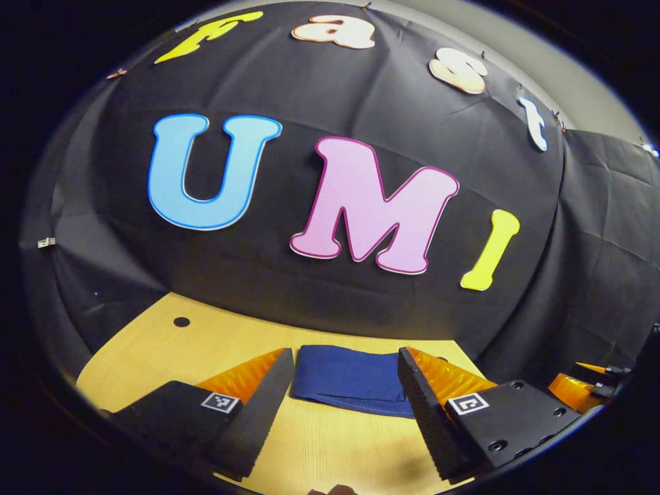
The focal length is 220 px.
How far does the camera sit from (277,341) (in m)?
0.578

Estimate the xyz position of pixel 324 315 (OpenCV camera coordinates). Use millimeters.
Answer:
(-19, 226, 613)

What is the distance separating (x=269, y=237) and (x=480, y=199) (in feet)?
1.911

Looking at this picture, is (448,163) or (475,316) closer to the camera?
(448,163)

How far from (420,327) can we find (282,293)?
1.554 feet

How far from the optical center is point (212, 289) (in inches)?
22.44

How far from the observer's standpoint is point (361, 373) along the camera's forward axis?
0.461 m

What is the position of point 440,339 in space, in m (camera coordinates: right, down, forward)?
(0.415, 0.403, 0.695)

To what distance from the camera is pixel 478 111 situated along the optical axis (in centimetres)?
42.1

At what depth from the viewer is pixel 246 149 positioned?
1.383 ft

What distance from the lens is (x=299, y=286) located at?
572mm

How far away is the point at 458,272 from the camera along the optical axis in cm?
57.4

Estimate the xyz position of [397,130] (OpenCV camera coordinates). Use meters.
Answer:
(0.152, -0.317, 0.436)

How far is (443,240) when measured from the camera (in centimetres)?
53.6

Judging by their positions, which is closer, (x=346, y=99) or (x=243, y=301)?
(x=346, y=99)

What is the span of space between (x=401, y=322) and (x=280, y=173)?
1.969 ft

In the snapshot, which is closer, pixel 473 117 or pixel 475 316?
pixel 473 117

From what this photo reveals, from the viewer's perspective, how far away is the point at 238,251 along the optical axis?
20.56 inches

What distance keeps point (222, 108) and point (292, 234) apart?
409 mm

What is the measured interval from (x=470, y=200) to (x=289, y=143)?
493mm

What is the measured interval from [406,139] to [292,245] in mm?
398
